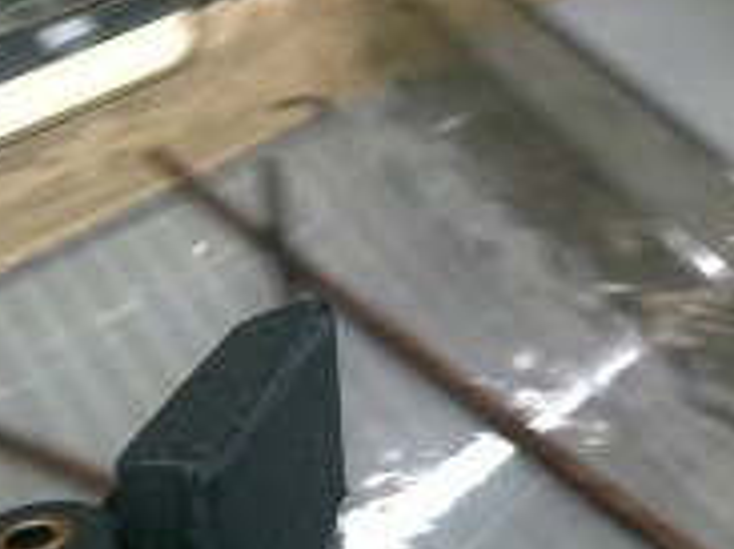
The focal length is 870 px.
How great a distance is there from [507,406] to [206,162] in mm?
125

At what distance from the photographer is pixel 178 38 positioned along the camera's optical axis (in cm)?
26.1

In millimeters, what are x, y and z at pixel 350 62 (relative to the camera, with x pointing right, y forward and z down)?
(-4, 290, -69)

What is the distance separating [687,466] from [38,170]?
197 mm

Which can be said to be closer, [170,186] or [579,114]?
[579,114]

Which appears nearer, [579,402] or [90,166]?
[579,402]

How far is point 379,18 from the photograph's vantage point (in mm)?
271

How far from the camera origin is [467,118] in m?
0.223

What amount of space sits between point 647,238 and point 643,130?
3.3 cm

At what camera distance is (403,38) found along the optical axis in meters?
0.253

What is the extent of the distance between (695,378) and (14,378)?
175mm

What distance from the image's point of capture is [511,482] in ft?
0.717

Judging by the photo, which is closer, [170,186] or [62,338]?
[62,338]

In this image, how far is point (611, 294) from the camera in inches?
7.92

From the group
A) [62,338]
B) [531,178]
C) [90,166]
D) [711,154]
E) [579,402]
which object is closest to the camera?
[711,154]

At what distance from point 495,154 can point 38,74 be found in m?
0.134

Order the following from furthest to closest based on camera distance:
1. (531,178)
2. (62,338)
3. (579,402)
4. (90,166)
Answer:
(90,166)
(62,338)
(579,402)
(531,178)

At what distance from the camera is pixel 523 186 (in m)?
0.212

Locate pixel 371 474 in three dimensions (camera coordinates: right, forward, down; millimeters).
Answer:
(2, 223, 51)

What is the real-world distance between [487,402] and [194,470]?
166 mm

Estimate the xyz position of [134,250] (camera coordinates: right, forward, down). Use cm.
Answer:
(-6.5, 26.9, -0.7)

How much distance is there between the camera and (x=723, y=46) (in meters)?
0.314

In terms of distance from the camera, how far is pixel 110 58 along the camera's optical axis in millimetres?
261
